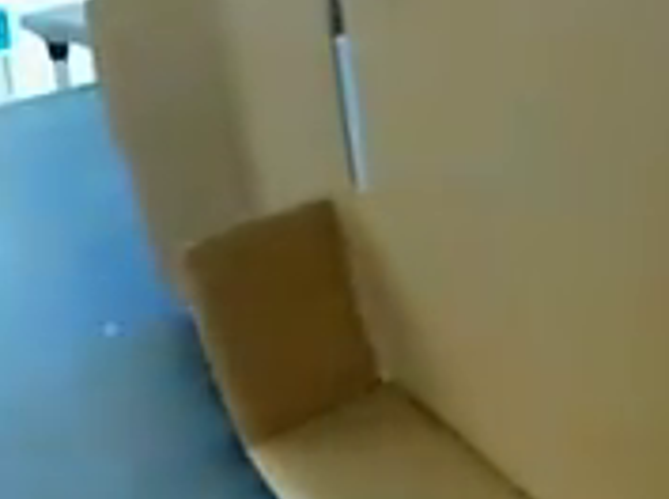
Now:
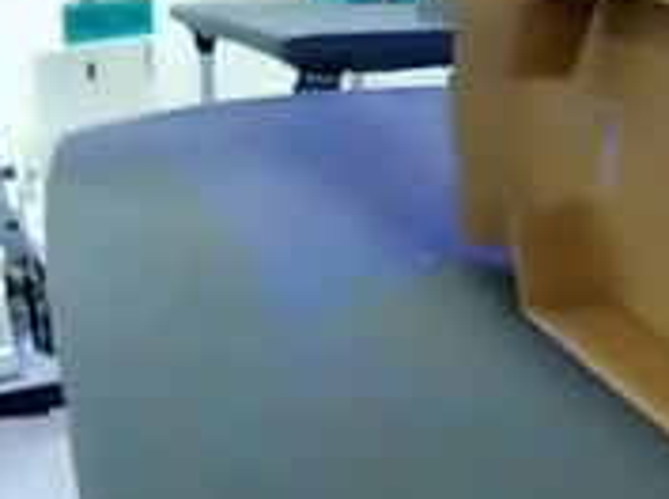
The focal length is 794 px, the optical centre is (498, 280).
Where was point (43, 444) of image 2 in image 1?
out of view
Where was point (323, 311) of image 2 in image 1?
out of view
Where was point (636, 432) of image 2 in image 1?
out of view
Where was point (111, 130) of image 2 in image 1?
out of view
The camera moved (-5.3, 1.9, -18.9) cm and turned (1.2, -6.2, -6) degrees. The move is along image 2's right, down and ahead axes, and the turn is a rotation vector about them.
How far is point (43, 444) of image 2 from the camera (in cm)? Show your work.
Match in image 1: out of view, so can't triangulate
Depth ≈ 138.4 cm
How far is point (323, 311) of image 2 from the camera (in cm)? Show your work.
Match in image 1: out of view, so can't triangulate
Depth ≈ 34.7 cm
